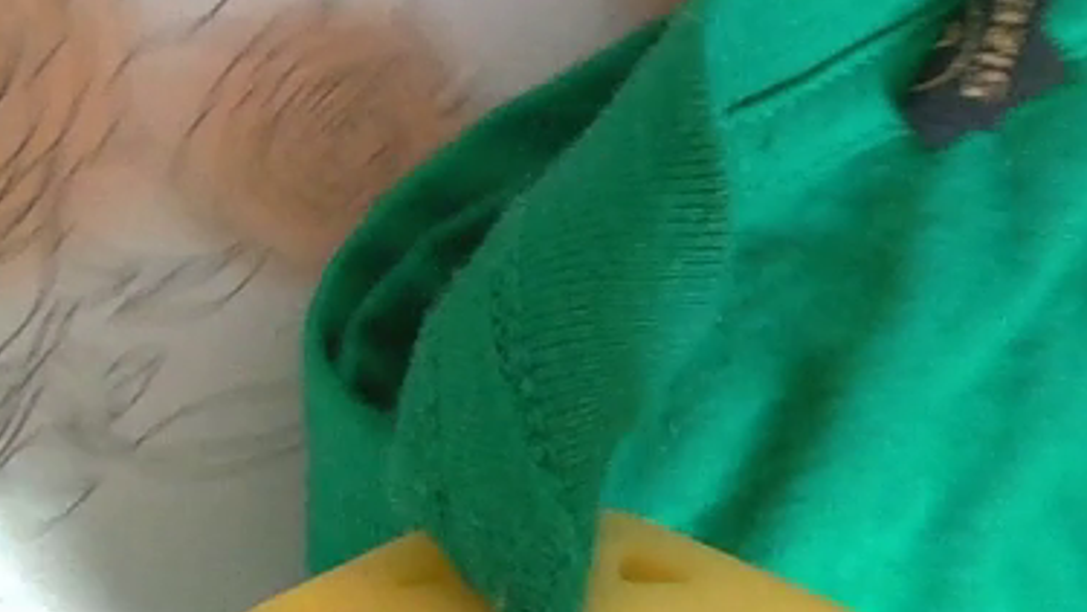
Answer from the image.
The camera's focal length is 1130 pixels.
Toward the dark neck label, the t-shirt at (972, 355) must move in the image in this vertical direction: up.
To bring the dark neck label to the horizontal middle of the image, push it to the left.
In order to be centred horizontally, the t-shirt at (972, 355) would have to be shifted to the left.
